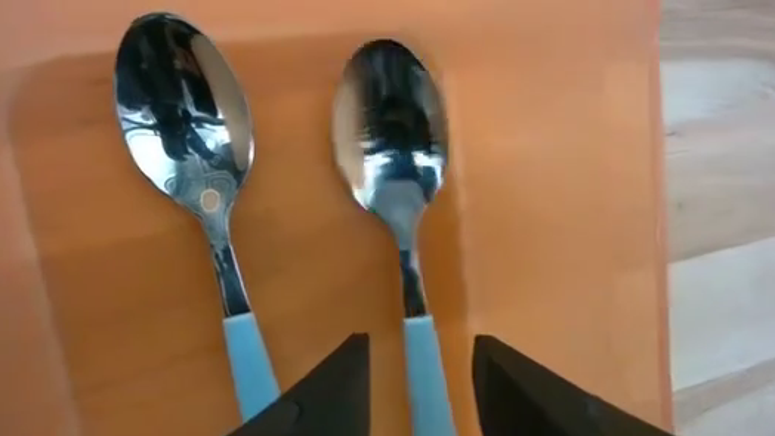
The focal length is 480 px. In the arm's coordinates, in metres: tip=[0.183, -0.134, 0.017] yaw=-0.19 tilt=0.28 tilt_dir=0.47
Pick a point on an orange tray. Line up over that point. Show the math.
Orange tray: pixel (553, 178)
Where the gripper would land: (407, 335)
Gap right in the picture ≈ 0.047 m
Gap up in the picture ≈ 0.040 m
Picture right, in the arm's axes = (cos(yaw), sin(yaw)) = (cos(-0.19), sin(-0.19)) = (0.982, -0.189)
Picture up, in the arm's axes = (-sin(yaw), cos(yaw)) = (0.189, 0.982)
Move = gap right × picture right + gap up × picture up = 0.047 × (0.982, -0.189) + 0.040 × (0.189, 0.982) = (0.054, 0.030) m
New position = tip + move = (0.183, -0.134) + (0.054, 0.030) = (0.237, -0.104) m
Distance to move = √(0.054² + 0.030²) = 0.062 m
Lined up to begin with (within 0.02 m)? 0.062 ≥ 0.02, so no
